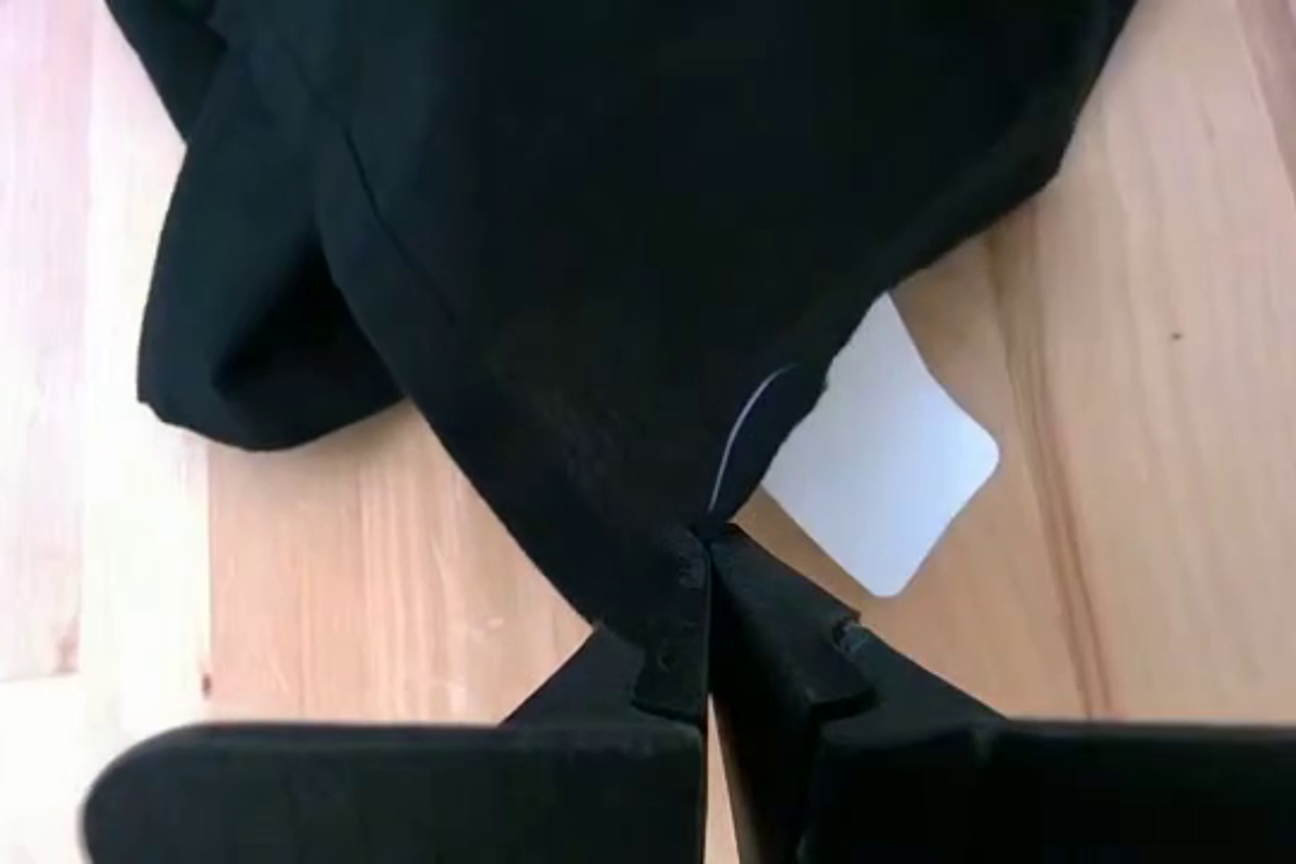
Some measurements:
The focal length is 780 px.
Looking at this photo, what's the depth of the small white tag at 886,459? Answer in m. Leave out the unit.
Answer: 0.154
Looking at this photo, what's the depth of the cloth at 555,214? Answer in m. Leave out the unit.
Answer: 0.172
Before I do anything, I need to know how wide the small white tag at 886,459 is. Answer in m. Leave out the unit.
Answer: 0.034
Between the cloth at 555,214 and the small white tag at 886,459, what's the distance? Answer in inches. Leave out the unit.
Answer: 3.5
